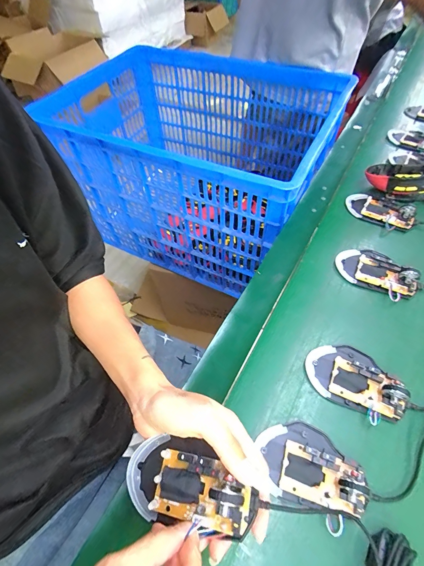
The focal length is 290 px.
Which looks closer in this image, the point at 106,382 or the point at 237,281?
the point at 106,382

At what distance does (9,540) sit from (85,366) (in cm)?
17.9

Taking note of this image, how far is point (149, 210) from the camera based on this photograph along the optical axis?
697 mm

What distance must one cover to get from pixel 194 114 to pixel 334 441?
37.86 inches

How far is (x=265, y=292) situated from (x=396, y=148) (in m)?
0.463

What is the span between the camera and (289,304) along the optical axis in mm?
415

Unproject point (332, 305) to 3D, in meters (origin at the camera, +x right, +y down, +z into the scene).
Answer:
(0.172, 0.032, 0.409)

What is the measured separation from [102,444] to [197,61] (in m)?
0.947

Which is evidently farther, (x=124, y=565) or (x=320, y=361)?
(x=320, y=361)

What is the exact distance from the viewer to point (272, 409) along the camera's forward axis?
1.084 ft

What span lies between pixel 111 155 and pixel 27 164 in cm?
42.3

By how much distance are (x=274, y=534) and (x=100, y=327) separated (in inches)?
10.62

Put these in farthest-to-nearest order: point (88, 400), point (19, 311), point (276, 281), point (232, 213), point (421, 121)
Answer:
point (421, 121) > point (232, 213) > point (276, 281) > point (88, 400) > point (19, 311)

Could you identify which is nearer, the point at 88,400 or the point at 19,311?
the point at 19,311

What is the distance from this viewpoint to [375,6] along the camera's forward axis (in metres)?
0.651

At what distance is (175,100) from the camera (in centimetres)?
91.3

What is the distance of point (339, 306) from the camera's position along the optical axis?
406mm

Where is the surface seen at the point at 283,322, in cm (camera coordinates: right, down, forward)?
(9.9, 5.5, 39.5)

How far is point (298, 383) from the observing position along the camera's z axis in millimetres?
346

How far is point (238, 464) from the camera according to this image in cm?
22.2

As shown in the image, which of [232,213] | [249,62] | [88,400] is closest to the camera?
[88,400]

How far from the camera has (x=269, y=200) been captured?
1.637ft

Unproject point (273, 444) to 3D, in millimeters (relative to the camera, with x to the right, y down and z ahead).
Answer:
(66, 173, 306)
